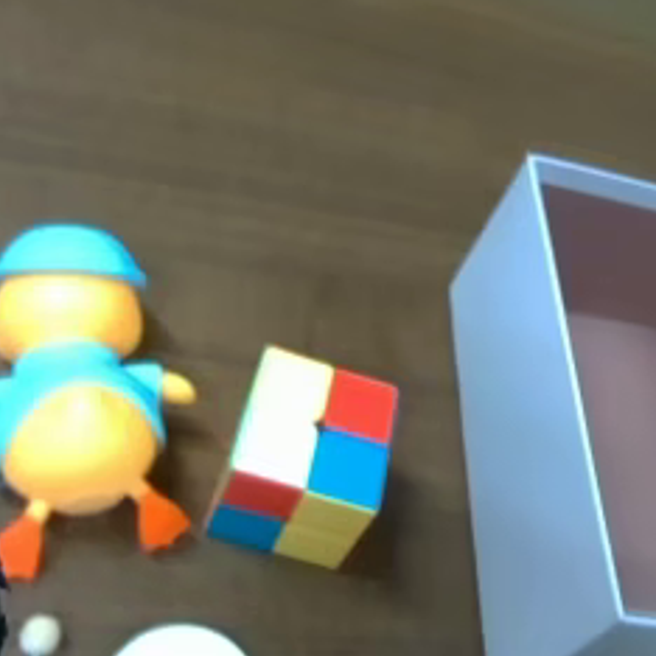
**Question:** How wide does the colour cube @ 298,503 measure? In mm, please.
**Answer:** The colour cube @ 298,503 has a width of 50 millimeters.

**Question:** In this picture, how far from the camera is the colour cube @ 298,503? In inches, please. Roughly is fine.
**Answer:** The range from the camera to the colour cube @ 298,503 is 12 inches.

